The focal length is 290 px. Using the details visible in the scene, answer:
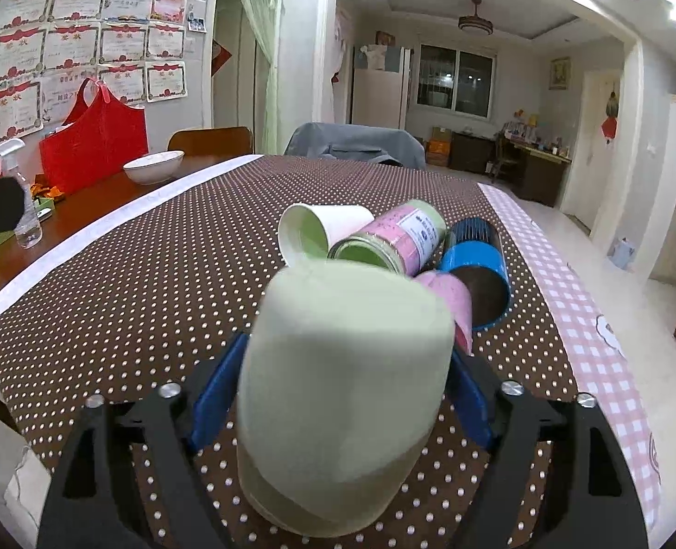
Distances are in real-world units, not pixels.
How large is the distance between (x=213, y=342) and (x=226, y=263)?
0.377ft

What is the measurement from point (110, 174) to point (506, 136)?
494.8 centimetres

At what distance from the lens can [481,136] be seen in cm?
400.2

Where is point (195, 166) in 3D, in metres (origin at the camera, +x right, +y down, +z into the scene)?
(-0.393, -0.290, 0.676)

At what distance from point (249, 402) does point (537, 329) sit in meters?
0.25

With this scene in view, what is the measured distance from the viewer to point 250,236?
1.146ft

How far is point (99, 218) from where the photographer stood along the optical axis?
394 millimetres

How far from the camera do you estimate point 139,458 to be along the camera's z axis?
0.11 m

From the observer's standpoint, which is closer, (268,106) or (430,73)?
(268,106)

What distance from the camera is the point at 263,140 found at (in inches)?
88.35

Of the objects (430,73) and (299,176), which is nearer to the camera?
(299,176)

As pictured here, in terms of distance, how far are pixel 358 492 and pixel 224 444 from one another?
9.5 cm

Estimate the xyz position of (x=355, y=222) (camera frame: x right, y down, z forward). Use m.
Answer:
(0.017, -0.051, 0.278)

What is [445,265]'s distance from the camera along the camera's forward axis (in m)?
0.22

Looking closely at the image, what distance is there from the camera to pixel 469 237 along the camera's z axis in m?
0.24

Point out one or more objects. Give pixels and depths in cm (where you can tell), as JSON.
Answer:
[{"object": "dotted tablecloth", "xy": [154, 272], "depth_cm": 27.1}, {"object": "pale green cup", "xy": [344, 379], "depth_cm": 8.1}, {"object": "pink cylinder", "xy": [451, 300]}, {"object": "checked cloth", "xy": [585, 342]}, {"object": "white cup", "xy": [321, 235]}]

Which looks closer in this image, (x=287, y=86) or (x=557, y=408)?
(x=557, y=408)

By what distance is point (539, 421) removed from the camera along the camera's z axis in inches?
2.21
